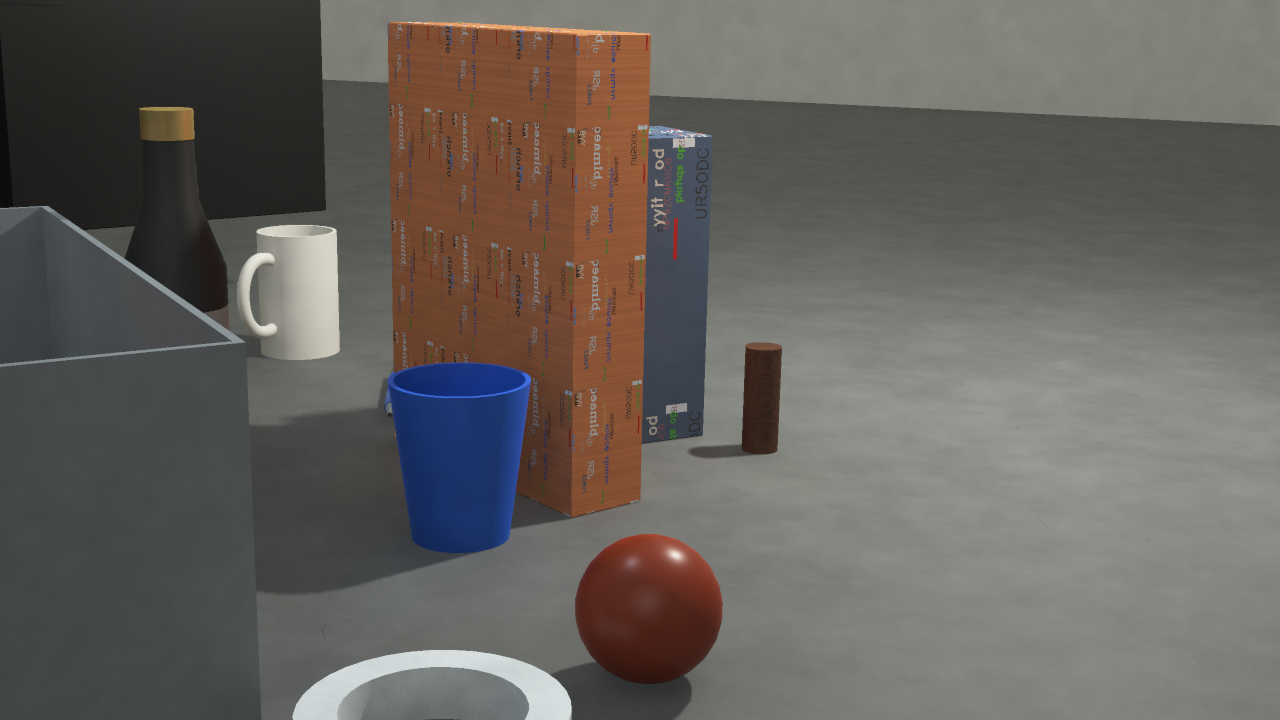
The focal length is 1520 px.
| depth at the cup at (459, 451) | 81.9 cm |
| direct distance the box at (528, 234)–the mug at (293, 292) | 41.4 cm |
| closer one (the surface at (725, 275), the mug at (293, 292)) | the mug at (293, 292) |
